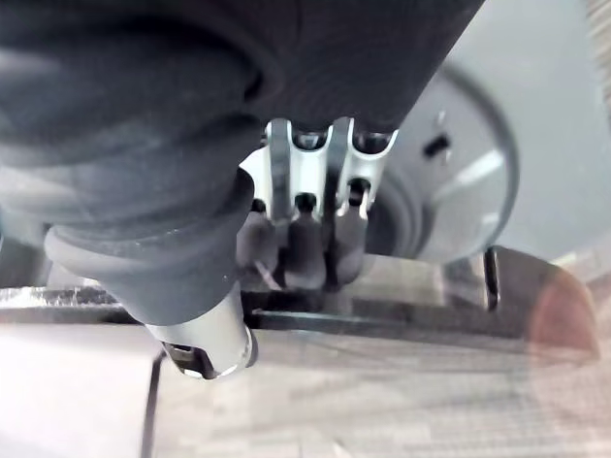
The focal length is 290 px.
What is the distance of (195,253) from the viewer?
6.2 cm

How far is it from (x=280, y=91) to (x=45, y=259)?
0.607ft

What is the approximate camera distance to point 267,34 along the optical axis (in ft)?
0.144

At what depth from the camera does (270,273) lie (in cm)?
10.7

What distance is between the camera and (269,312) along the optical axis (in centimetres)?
10.6

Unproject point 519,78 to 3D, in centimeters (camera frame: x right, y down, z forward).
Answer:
(14.1, -9.9, 19.8)

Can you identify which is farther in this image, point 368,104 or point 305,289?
point 305,289

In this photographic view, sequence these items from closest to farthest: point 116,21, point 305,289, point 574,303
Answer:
point 116,21, point 305,289, point 574,303

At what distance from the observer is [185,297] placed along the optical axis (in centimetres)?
7.1

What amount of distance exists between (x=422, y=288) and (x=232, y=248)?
0.289ft

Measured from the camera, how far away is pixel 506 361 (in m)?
0.238

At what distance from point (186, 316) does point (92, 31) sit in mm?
65

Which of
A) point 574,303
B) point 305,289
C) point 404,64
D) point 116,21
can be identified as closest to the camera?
point 116,21

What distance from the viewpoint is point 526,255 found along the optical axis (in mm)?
140

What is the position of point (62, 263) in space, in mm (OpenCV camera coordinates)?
(-48, 7, 57)

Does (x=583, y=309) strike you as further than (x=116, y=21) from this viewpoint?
Yes

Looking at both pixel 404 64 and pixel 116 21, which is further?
pixel 404 64

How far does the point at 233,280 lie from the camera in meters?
0.077

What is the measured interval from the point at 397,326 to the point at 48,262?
0.190 m

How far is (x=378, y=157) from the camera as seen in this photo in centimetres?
10.3

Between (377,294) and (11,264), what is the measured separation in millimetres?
199

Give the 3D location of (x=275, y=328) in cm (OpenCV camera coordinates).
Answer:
(-1.1, 3.7, 10.8)

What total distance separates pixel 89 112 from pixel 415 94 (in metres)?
0.061
